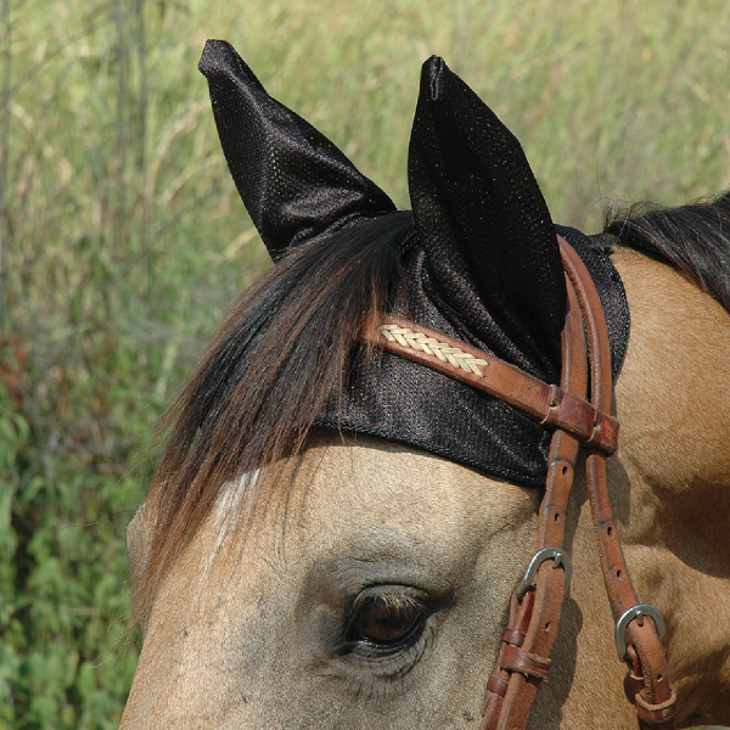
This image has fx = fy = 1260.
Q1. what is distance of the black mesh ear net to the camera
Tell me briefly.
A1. The camera is 72.2 cm from the black mesh ear net.

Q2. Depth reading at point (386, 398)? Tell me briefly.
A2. Approximately 71.8 cm.

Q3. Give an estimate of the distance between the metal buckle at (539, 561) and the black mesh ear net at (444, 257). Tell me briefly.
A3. Approximately 18.0 cm.

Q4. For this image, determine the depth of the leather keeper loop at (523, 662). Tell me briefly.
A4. It's 69.5 cm away.

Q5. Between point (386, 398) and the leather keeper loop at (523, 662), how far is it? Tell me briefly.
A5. It comes to 16.5 cm.

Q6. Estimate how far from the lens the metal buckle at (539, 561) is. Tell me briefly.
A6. 70.3 cm from the camera.

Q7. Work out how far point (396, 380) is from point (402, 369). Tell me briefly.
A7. Around 0.8 cm.

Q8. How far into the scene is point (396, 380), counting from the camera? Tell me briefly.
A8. It's roughly 72.5 cm from the lens.

